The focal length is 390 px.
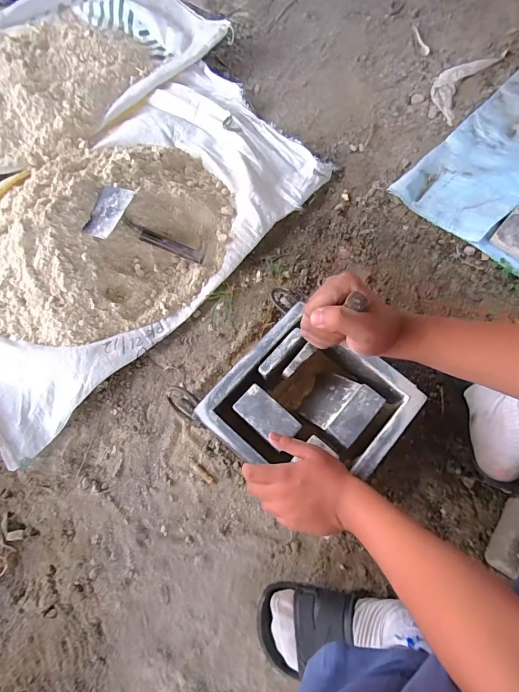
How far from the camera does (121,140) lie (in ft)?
2.847

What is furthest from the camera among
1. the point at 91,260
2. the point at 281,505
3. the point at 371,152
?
the point at 371,152

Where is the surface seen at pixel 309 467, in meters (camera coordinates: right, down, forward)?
(0.064, 0.156, 0.495)

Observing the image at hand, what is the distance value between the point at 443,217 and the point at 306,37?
2.088 ft

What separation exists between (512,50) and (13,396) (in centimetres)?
143.4

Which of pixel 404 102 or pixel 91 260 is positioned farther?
pixel 404 102

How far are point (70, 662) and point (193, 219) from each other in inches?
29.59

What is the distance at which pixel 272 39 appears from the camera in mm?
1017

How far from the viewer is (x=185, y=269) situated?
2.502ft

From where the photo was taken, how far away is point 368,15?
1.050 meters

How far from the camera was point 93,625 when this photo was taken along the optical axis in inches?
22.51

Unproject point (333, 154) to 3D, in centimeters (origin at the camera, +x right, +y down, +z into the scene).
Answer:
(17.3, -44.6, 89.6)

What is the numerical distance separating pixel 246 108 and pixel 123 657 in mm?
1079

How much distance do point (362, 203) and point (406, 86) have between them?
0.396 m

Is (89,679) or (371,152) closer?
(89,679)

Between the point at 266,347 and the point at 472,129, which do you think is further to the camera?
the point at 472,129

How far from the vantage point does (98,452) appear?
26.03 inches

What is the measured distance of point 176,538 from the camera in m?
0.620

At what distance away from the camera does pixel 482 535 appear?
1.972 feet

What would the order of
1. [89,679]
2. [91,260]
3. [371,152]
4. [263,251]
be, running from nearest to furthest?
1. [89,679]
2. [91,260]
3. [263,251]
4. [371,152]

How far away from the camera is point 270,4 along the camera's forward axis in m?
1.072

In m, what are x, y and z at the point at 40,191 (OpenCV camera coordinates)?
(-0.415, -0.292, 0.726)

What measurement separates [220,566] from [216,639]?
9.4 cm
